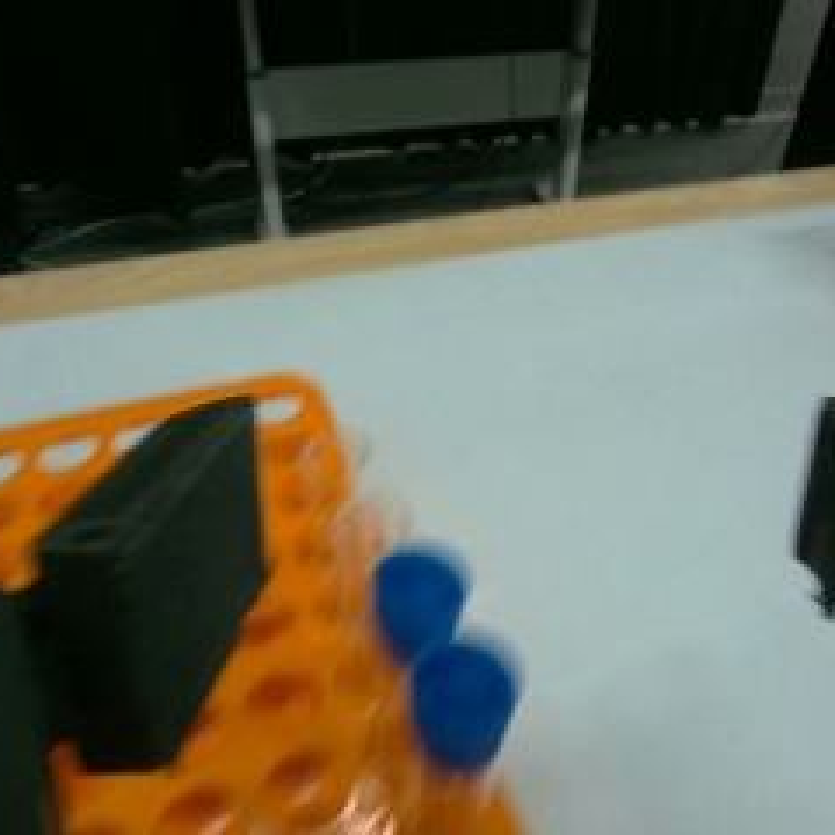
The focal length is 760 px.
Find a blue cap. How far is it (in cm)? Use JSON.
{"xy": [464, 687], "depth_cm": 10.8}
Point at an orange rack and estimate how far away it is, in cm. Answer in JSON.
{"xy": [276, 774], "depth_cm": 16.7}
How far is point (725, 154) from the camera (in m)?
2.404
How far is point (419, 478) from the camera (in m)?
0.309
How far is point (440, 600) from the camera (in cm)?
12.4
